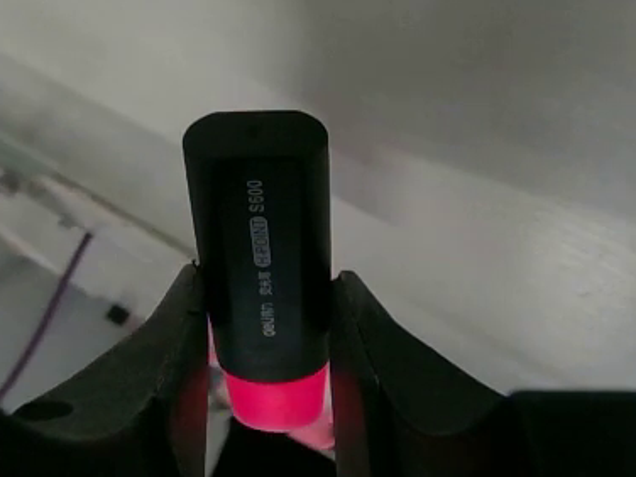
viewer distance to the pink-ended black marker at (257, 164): 110 mm
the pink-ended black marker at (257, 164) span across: 25 mm
